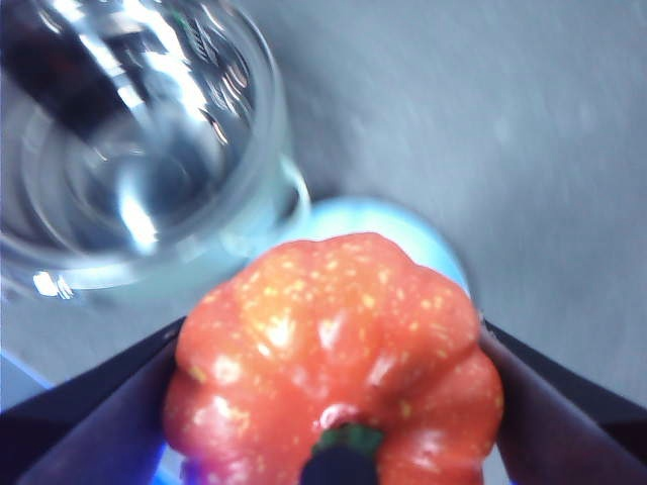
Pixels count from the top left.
Q1. If you measured straight from point (212, 23) to point (257, 157) with a ruler, what would you get?
A1. About 11.6 cm.

Q2. Answer this for the image: point (136, 382) closer to the camera than point (257, 157)? Yes or no?
A2. Yes.

Q3. depth of point (561, 144)
A3. About 45.3 cm.

Q4. What's the length of the vector from point (403, 199) to point (136, 382)?
A4. About 36.5 cm.

Q5. Quick one: depth of point (289, 247)?
A5. About 10.6 cm.

Q6. Depth estimate for point (403, 199), please.
A6. About 43.6 cm.

Q7. How far is point (172, 68) from me, looking through this camera?
A7. About 38.7 cm.

Q8. In this picture, how far from the camera is point (212, 23)?
A8. About 34.1 cm.

